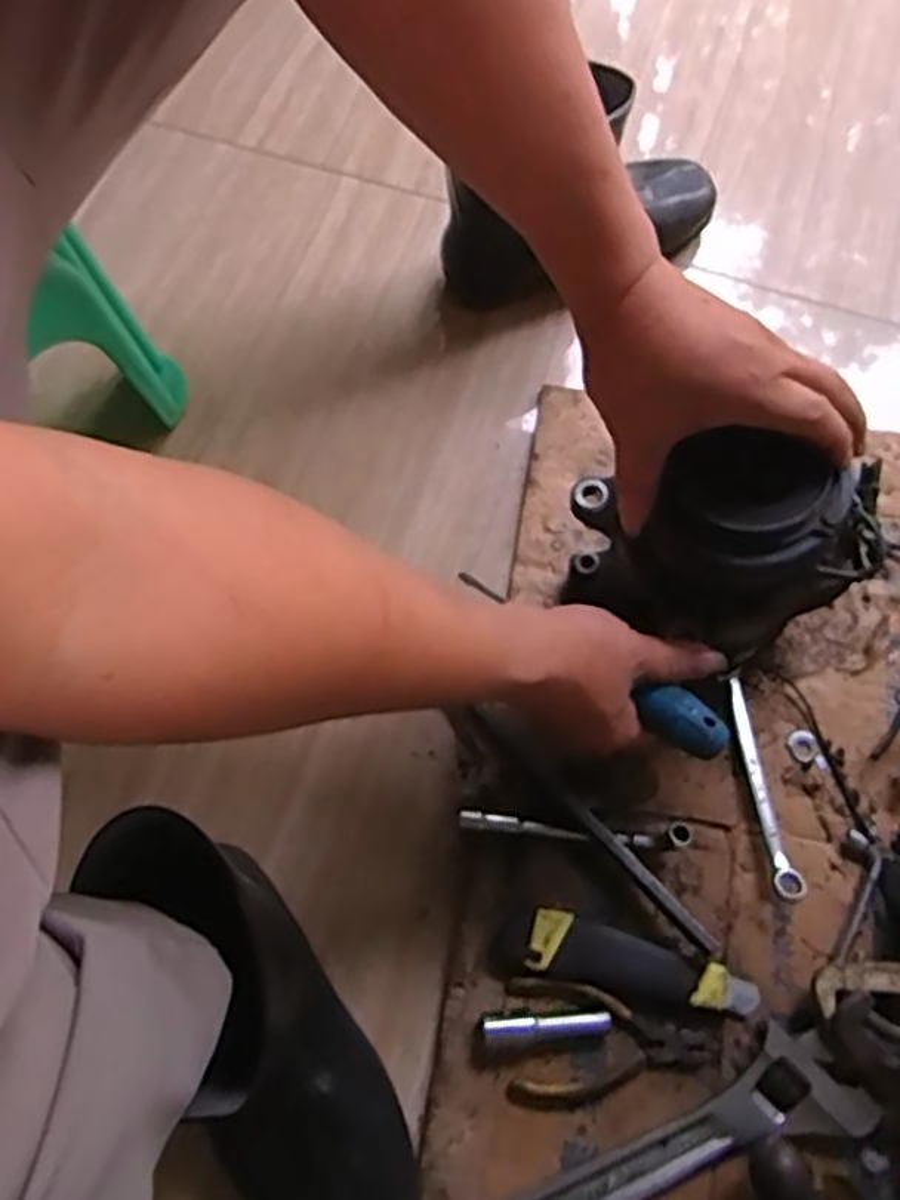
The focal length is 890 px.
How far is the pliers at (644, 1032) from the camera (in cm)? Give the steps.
Opposite edges: (508, 981), (718, 1056)
True span across the line of sight ~ 13.4 cm
Span in pixels = sqrt((718 - 508)**2 + (1056 - 981)**2) = 223 px
Depth = focal length * true span / span in pixels = 890 * 13.4 / 223 = 53.5 cm
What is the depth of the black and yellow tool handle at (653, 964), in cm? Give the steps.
Opposite edges: (527, 937), (760, 1003)
True span across the line of sight ~ 15.0 cm
Span in pixels = sqrt((760 - 527)**2 + (1003 - 937)**2) = 242 px
Depth = focal length * true span / span in pixels = 890 * 15.0 / 242 = 55.2 cm
